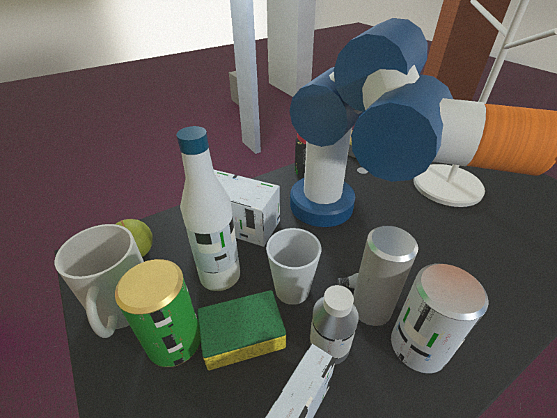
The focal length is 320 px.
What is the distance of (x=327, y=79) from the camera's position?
1.399ft

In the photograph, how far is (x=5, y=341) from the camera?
1.34 meters

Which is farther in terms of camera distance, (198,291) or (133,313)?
(198,291)

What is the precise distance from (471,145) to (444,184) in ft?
1.08

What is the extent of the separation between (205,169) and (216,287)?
186 millimetres

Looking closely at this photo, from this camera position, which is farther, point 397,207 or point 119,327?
point 397,207

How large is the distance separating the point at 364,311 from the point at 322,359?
0.11 metres

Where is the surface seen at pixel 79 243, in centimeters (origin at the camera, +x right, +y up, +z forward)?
(-24.8, -4.3, 40.3)

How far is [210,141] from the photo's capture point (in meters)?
2.59

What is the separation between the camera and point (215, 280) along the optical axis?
444 millimetres

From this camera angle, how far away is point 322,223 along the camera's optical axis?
54.6 cm

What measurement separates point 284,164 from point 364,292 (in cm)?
199.4

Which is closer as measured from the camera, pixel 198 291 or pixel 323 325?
pixel 323 325

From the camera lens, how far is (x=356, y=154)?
35.9 cm

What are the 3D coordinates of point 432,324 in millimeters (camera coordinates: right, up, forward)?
(149, -112, 314)

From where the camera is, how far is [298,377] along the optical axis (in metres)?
0.30

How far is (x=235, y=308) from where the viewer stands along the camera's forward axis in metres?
0.40
